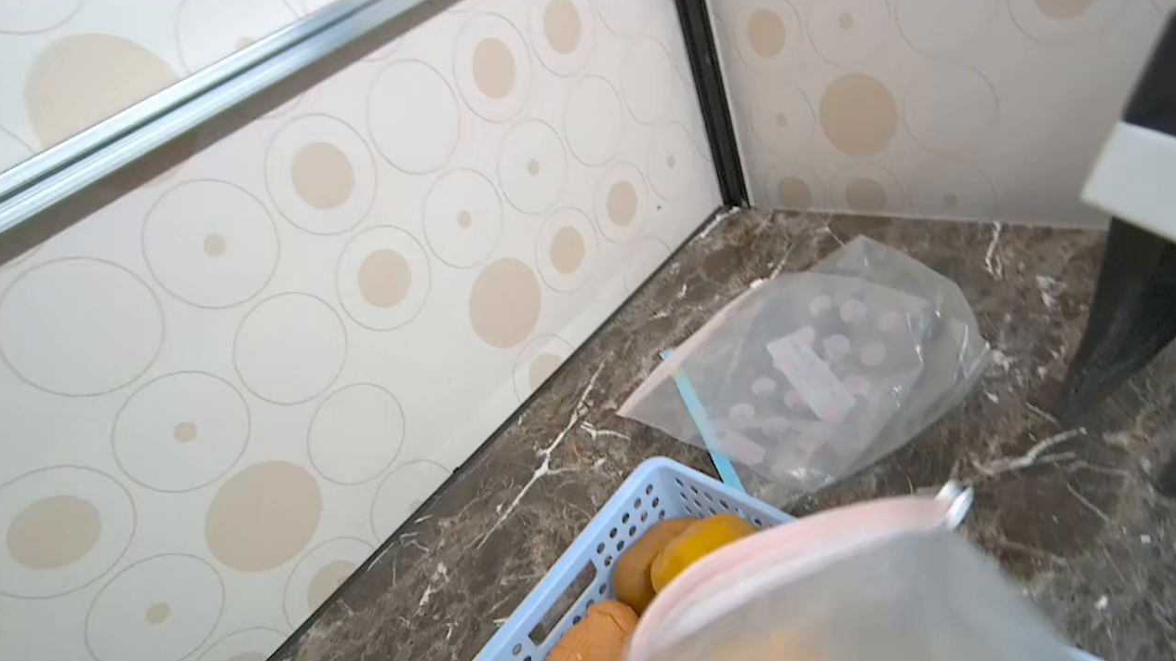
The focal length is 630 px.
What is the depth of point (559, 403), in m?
0.743
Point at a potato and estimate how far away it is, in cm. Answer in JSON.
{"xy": [586, 654], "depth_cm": 42.4}
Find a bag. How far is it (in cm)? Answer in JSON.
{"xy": [847, 352], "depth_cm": 62.4}
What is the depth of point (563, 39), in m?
0.753
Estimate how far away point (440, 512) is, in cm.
67.3
